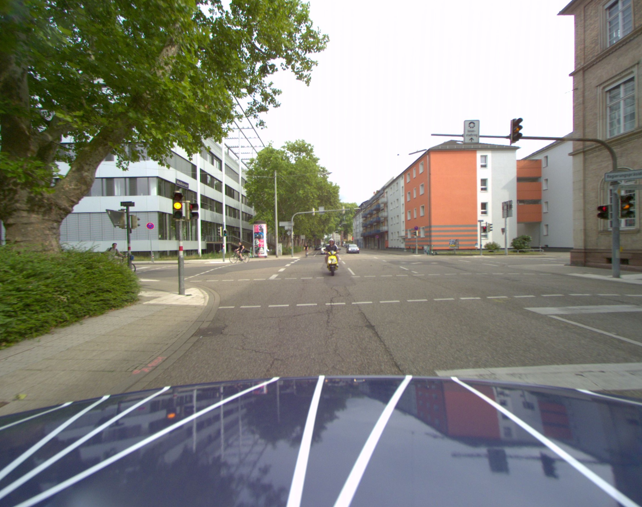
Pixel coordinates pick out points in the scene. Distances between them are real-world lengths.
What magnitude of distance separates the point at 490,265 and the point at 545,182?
79.8 feet

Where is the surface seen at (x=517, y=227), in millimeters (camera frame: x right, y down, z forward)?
(22951, -2987, 29837)

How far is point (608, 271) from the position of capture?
461 inches

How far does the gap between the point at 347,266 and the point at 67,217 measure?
538 inches

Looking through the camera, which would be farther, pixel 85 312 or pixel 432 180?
pixel 432 180

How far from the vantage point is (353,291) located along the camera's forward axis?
8.70 meters

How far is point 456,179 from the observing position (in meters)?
29.6

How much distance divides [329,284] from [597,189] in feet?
45.7

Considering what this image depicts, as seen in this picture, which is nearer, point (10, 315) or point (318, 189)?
point (10, 315)

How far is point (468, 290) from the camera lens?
27.0ft

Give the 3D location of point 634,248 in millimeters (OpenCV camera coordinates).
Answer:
(13495, -225, 10999)

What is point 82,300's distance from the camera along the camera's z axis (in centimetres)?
512

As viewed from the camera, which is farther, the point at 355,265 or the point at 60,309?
the point at 355,265

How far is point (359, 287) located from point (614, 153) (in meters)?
13.4

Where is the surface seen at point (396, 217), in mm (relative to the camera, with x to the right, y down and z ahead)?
(13107, -6273, 44276)

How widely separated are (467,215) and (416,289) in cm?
2606

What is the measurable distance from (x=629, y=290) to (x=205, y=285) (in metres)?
14.9

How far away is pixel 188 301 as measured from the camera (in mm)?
7829

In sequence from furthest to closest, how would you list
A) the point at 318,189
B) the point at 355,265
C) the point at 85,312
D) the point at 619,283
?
the point at 318,189 → the point at 355,265 → the point at 619,283 → the point at 85,312

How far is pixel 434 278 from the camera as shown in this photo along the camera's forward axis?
35.1ft

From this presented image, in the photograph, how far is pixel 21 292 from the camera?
158 inches

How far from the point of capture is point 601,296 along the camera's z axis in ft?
22.3

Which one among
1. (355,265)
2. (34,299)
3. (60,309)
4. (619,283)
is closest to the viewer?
(34,299)
